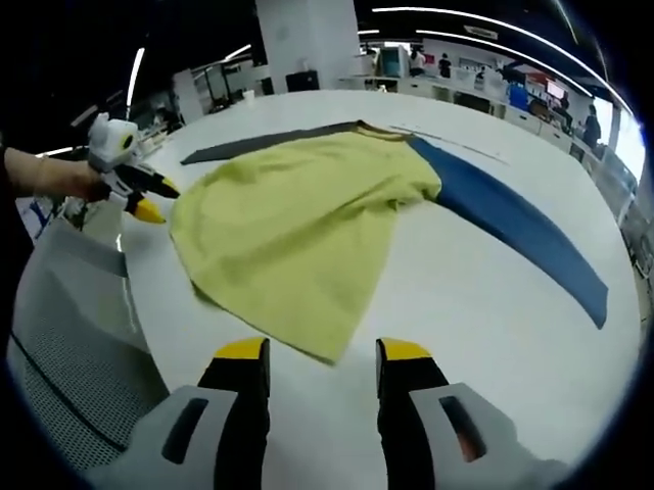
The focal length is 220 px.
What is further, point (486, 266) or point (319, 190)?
point (319, 190)

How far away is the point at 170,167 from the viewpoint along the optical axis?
49.8 cm

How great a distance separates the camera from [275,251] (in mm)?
201

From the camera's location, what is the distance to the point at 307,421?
0.341 feet

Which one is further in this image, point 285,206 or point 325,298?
point 285,206

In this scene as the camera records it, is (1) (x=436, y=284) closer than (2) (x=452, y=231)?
Yes

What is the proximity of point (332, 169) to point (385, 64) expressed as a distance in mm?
2448

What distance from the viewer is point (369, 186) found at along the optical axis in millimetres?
235

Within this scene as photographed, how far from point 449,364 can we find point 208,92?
22.457ft

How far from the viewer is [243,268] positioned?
19.2 cm

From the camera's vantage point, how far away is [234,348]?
0.089 m

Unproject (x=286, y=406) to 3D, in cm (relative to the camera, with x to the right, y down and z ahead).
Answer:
(-2.4, 10.6, 11.2)

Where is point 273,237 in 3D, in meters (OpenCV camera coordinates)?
(-0.049, -0.008, 0.211)

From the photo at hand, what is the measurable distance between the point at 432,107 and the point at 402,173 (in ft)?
1.981

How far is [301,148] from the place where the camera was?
0.348m

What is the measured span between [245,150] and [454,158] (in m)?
0.416

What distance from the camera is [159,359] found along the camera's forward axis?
13.6 cm
